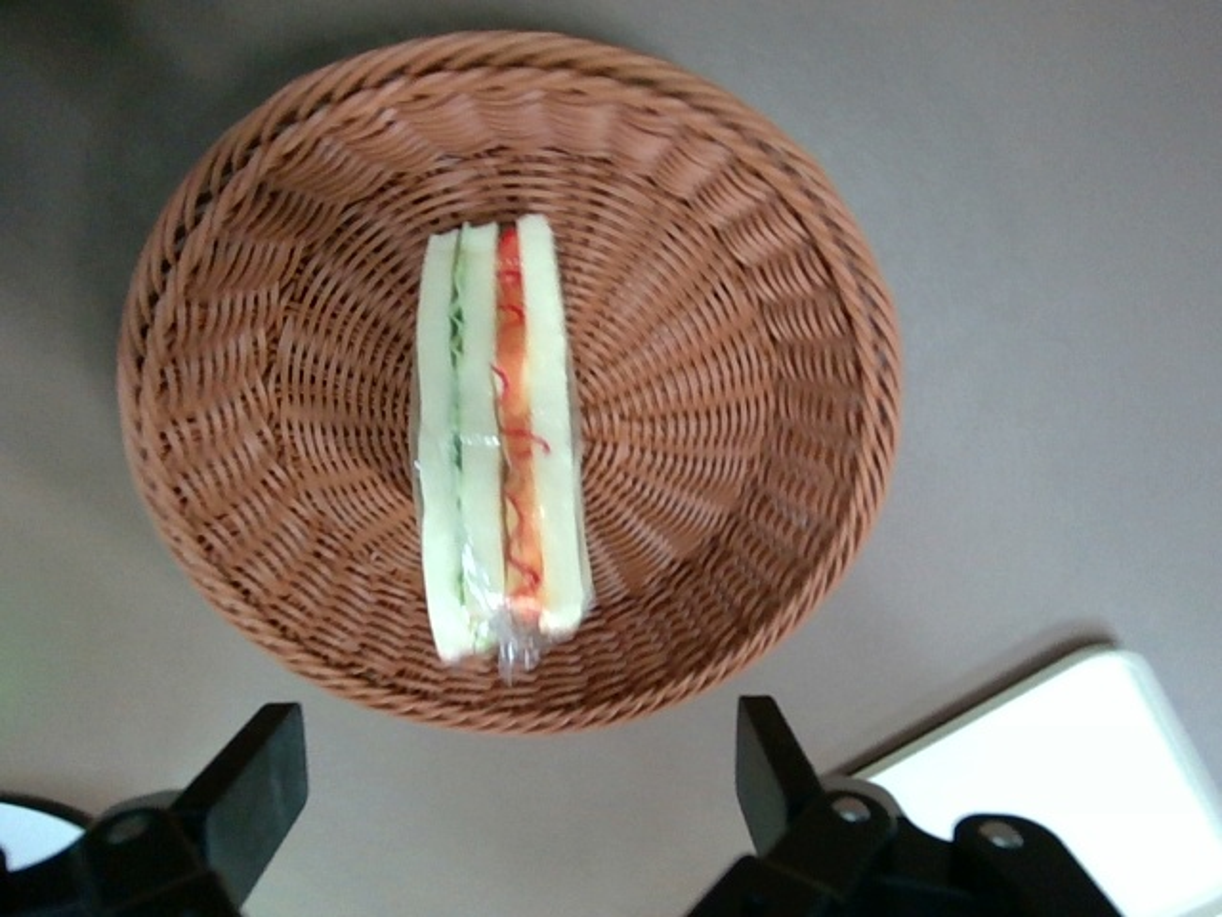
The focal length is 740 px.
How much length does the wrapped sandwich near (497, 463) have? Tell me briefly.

around 15.6 cm

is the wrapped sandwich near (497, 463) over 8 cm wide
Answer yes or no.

No

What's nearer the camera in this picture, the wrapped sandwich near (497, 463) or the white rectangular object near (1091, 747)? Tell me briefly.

The wrapped sandwich, I think.

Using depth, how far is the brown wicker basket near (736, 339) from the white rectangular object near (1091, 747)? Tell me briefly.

39.8 cm

